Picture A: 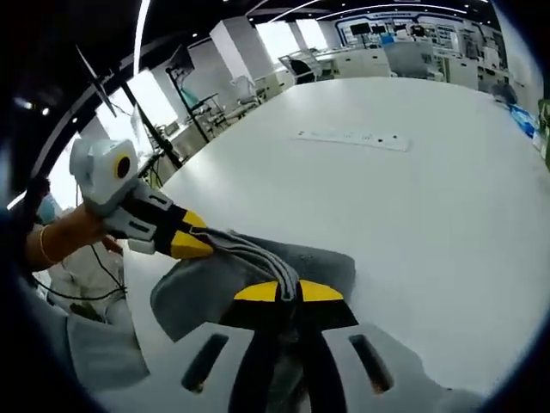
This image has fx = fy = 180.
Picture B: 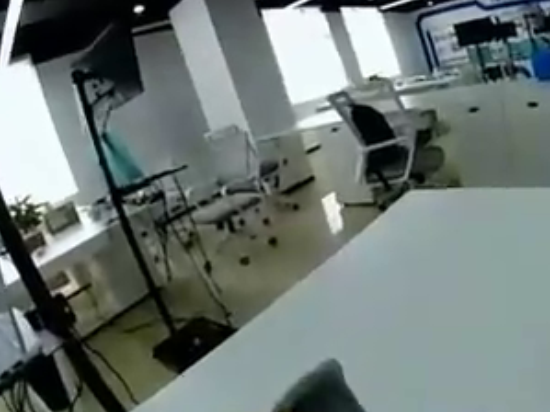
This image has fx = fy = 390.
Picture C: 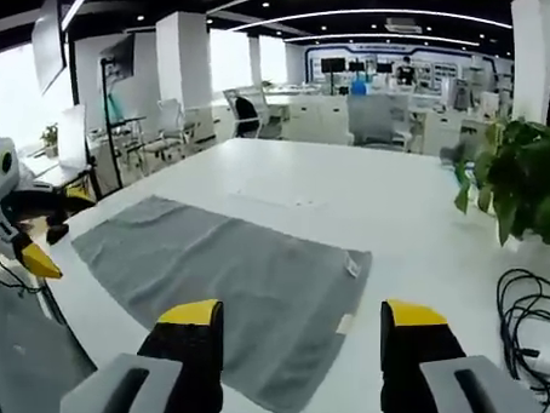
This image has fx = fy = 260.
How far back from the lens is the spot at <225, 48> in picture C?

Roughly 520.6 centimetres

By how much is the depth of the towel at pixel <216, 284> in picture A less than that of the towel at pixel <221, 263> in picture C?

32.1 centimetres

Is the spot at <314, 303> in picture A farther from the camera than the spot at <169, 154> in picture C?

No

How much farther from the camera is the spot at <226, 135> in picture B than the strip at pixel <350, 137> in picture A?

296.3 centimetres

